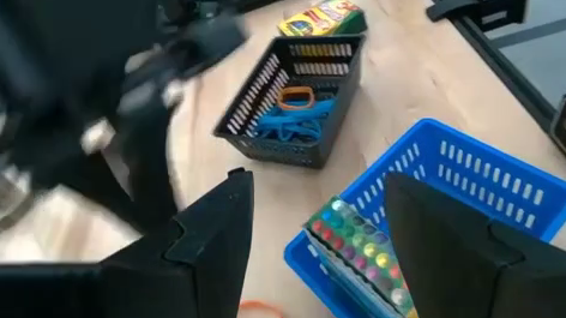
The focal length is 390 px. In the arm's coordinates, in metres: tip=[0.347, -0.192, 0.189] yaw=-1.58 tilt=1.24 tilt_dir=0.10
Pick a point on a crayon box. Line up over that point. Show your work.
Crayon box: pixel (361, 246)
Spot straight below the gripper: below the picture
Gap right in the picture ≈ -0.001 m
Gap up in the picture ≈ 0.040 m
Picture right, in the arm's axes = (cos(yaw), sin(yaw)) = (cos(-1.58), sin(-1.58)) = (-0.009, -1.000)
Picture up, in the arm's axes = (-sin(yaw), cos(yaw)) = (1.000, -0.009)
Move = gap right × picture right + gap up × picture up = -0.001 × (-0.009, -1.000) + 0.040 × (1.000, -0.009) = (0.040, 0.001) m
Goal = tip + move = (0.347, -0.192) + (0.040, 0.001) = (0.387, -0.191) m
Distance to move = √(0.040² + 0.001²) = 0.040 m
Lined up before moving (within 0.02 m)? 0.040 ≥ 0.02, so no
